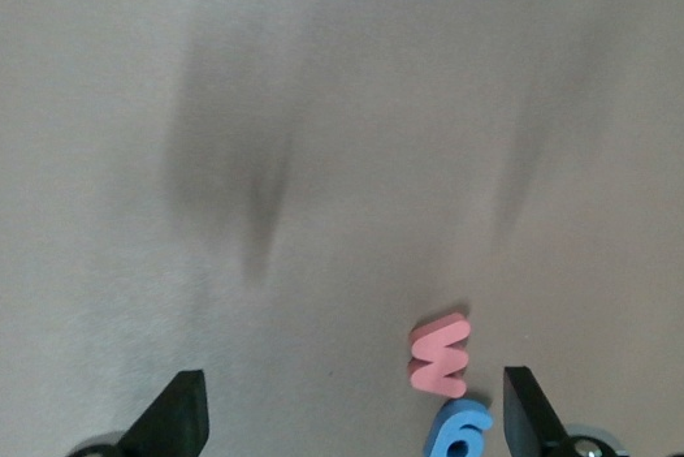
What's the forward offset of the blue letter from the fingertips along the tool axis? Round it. Along the tool axis, the blue letter sits beyond the tool tip by 5 cm.
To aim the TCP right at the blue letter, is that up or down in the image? In the camera picture, the jaws need to travel toward the blue letter by going down.
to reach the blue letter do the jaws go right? Yes.
